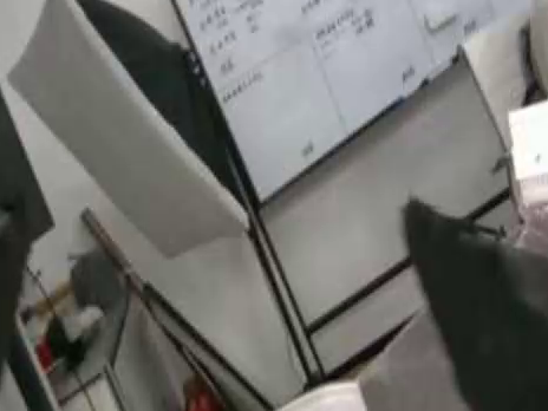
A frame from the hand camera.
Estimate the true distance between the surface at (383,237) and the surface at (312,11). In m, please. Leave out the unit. 0.97
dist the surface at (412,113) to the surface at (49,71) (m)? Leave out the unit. 2.12
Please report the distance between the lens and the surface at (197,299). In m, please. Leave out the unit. 2.96
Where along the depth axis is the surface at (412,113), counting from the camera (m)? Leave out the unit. 3.15
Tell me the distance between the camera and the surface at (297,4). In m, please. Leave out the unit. 2.84
